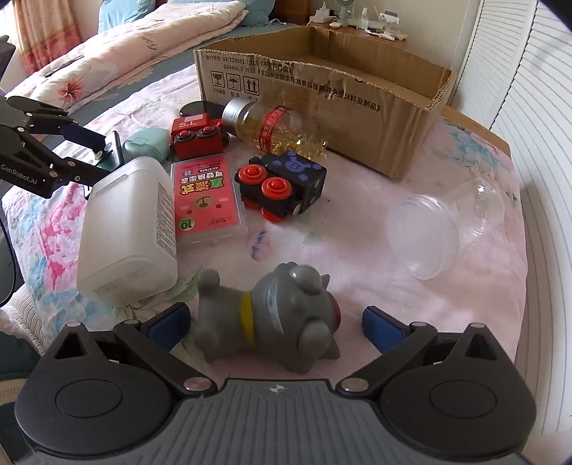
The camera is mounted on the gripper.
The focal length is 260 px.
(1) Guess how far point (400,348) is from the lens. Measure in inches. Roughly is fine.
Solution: ~3 inches
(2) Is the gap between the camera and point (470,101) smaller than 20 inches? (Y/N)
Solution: N
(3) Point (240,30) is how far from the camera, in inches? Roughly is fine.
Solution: ~34 inches
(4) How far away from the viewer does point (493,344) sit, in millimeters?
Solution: ~63 millimeters
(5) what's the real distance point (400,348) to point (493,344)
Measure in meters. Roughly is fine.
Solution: ~0.04 meters
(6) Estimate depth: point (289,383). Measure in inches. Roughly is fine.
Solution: ~2 inches
